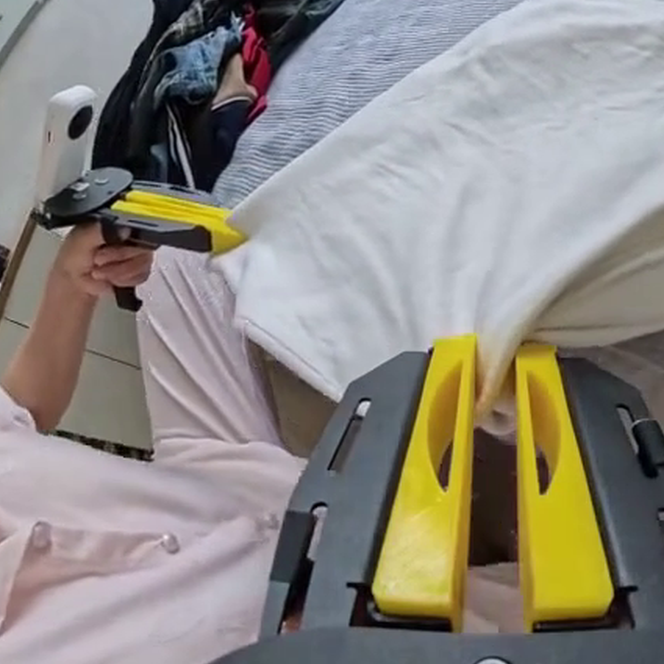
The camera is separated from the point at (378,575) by 63 mm.
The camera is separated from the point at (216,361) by 545 mm.
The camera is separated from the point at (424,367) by 102 mm.
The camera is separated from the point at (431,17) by 494 mm.
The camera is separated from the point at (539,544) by 59 mm.
